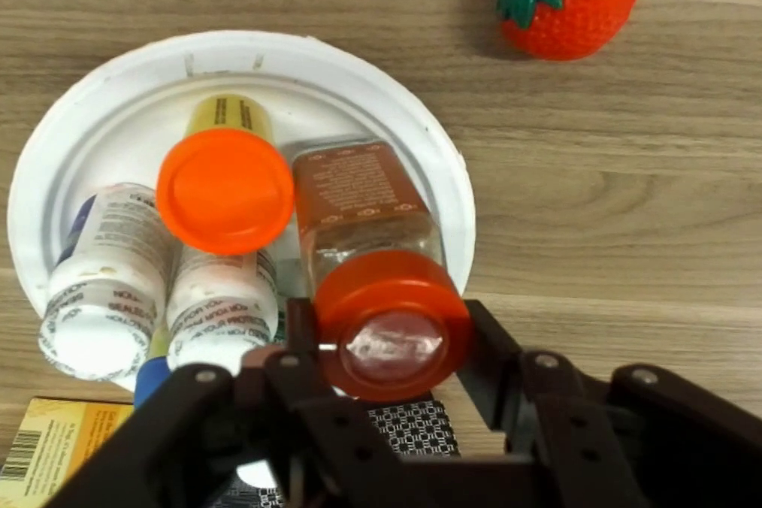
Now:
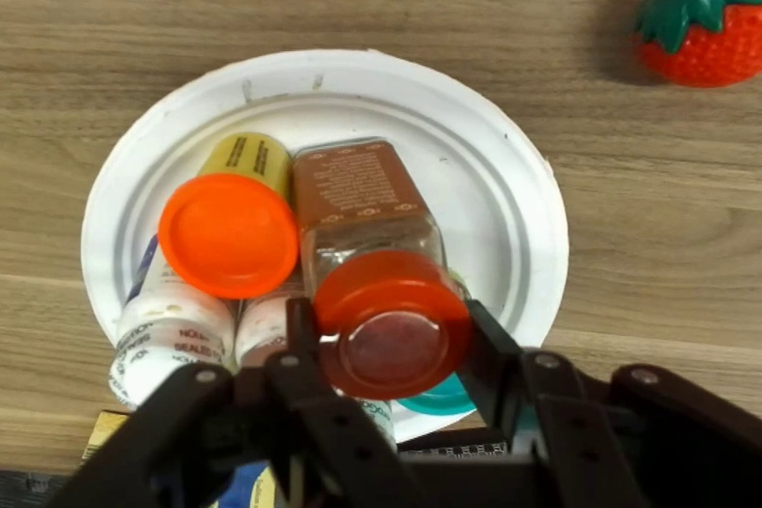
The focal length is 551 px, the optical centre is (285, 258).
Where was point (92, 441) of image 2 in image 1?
[22, 427]
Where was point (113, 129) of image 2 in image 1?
[18, 114]
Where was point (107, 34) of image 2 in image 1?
[1, 19]
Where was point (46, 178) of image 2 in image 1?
out of view
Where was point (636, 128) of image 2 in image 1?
[512, 100]
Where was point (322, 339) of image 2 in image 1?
moved
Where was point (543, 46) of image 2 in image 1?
[421, 25]
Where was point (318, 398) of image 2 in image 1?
on the gripper
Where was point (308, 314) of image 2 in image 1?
on the gripper
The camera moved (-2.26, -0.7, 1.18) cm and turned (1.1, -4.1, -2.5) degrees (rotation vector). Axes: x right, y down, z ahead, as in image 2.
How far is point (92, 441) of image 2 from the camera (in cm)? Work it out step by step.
Same point in image 1: (22, 427)
Lens distortion: small
Without the rotation = (22, 427) rotated by (-1.1, 4.1, 2.5) degrees = (60, 423)
Disparity in x = 60 - 92 = -32 px
Pixels from centre = 60 - 285 = -225 px
Depth = (focal length * move right - pixels from centre * move ahead) / disparity = (551 * (-2.26) - (-225) * 1.18) / (-32) = (-1245.26 - (-265.5)) / (-32) = -979.76 / (-32) = 30.6 cm
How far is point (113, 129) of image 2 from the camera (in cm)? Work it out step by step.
Same point in image 1: (18, 114)
Lens distortion: small
Without the rotation = (18, 114) rotated by (-1.1, 4.1, 2.5) degrees = (72, 119)
Disparity in x = 72 - 113 = -41 px
Pixels from centre = 72 - 285 = -213 px
Depth = (focal length * move right - pixels from centre * move ahead) / disparity = (551 * (-2.26) - (-213) * 1.18) / (-41) = (-1245.26 - (-251.34)) / (-41) = -993.92 / (-41) = 24.2 cm
